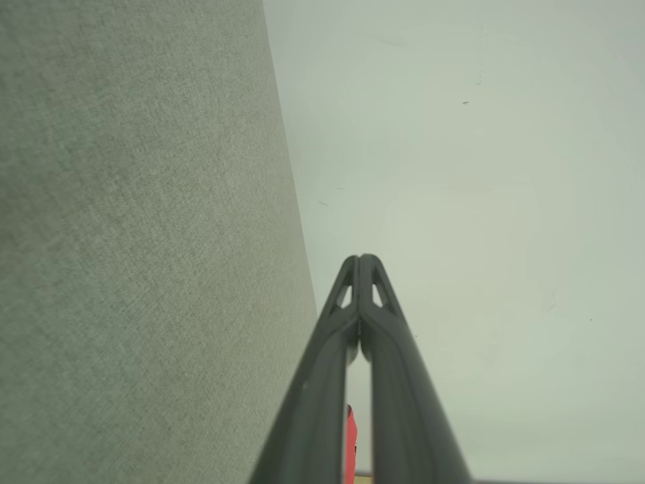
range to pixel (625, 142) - 437 millimetres.
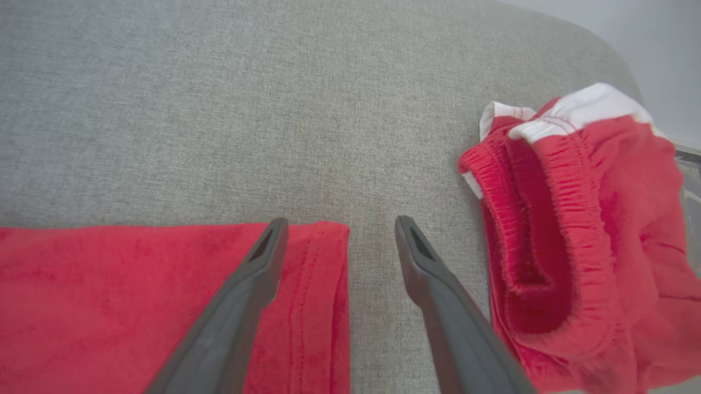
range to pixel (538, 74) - 191 millimetres.
